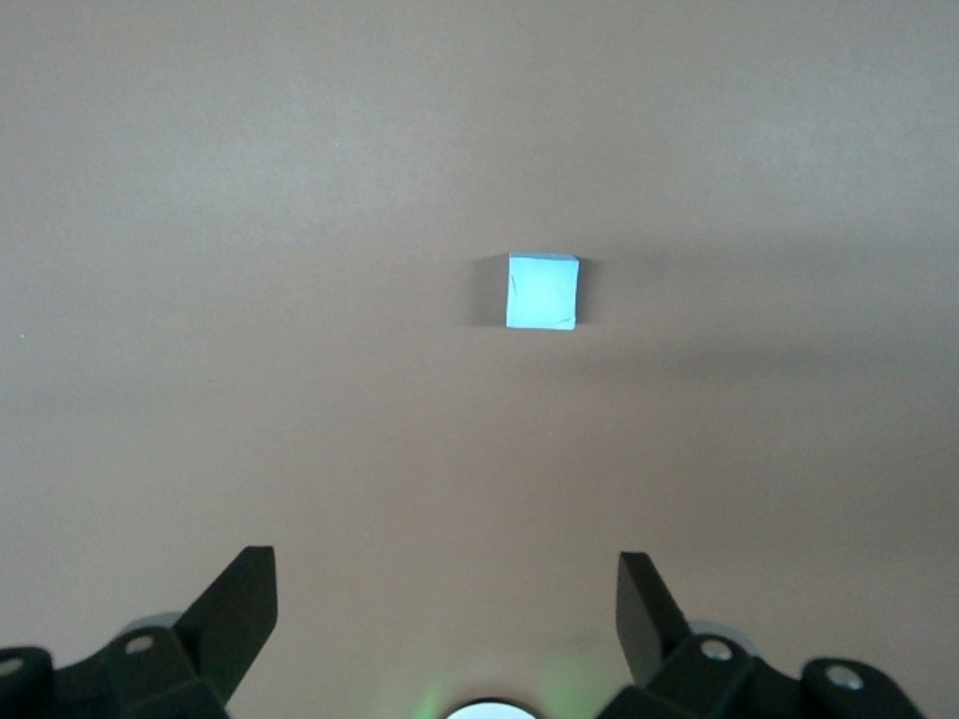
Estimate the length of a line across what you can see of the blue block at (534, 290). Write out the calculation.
Actual span: about 5.8 cm
Opposite edges: (509, 289), (576, 293)
Apparent span = sqrt((576 - 509)^2 + (293 - 289)^2) = 67 px
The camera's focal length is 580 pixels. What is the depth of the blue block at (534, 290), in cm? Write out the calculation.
Distance = focal length * actual span / apparent span = 580 * 5.8 / 67 = 50.2 cm
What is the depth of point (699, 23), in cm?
49.6
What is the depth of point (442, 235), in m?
0.546
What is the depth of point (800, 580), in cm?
61.9
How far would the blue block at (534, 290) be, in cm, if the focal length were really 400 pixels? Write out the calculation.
Distance = focal length * actual span / apparent span = 400 * 5.8 / 67 = 34.6 cm
